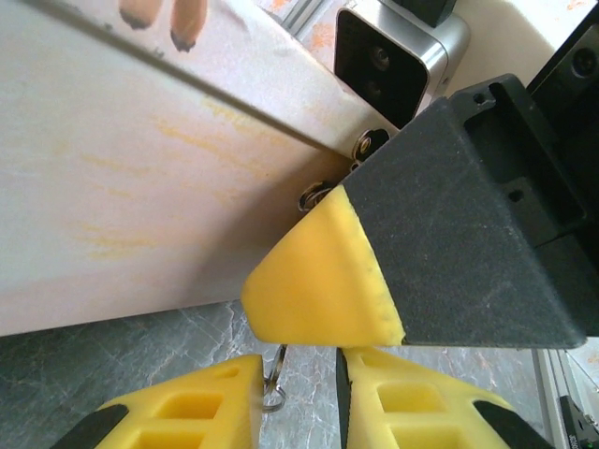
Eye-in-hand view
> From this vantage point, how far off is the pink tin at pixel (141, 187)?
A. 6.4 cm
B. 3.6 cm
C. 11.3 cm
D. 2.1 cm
A
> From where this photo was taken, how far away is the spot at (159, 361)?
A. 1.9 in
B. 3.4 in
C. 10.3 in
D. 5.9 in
D
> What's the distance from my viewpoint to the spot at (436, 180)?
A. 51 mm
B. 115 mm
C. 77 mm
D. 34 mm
C
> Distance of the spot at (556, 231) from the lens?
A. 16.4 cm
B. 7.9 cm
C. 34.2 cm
B
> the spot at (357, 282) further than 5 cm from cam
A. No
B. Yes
B
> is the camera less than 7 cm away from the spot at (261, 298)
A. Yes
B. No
B
